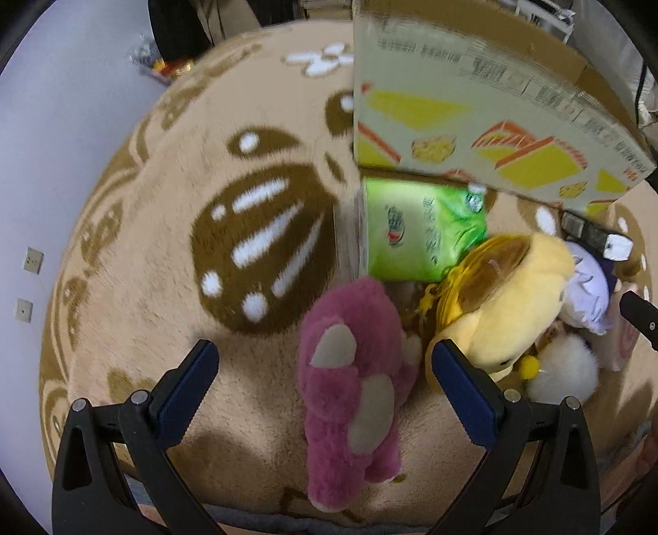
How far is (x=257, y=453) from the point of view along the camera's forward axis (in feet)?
0.440

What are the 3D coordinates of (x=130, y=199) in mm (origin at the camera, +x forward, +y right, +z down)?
(191, -194, -69)

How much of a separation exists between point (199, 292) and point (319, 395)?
117mm

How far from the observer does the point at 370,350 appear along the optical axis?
0.101m

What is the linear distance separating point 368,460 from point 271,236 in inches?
5.68

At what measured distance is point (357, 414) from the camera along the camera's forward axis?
0.310 ft

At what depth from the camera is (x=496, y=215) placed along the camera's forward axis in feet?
0.512

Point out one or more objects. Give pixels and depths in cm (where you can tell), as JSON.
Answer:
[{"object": "pink plush bear", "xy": [353, 390], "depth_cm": 9.3}, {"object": "white fluffy toy", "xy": [564, 372]}, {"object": "tan carpet", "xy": [136, 255], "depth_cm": 17.7}, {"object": "green tissue pack", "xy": [419, 231], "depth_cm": 11.8}, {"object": "yellow plush dog", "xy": [506, 304], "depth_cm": 9.5}, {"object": "cardboard box", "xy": [464, 124], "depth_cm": 10.7}]

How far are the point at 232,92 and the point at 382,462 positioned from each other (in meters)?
0.335

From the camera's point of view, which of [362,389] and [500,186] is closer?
[362,389]

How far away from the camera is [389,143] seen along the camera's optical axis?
139 millimetres

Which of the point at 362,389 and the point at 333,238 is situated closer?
the point at 362,389

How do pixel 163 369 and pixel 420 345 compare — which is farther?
pixel 163 369

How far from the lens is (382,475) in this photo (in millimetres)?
102

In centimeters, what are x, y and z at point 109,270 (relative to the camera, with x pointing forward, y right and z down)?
(17.8, -20.8, 0.2)

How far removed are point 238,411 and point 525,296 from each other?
18.0 cm

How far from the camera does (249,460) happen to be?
0.133 m

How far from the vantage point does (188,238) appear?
6.78 inches
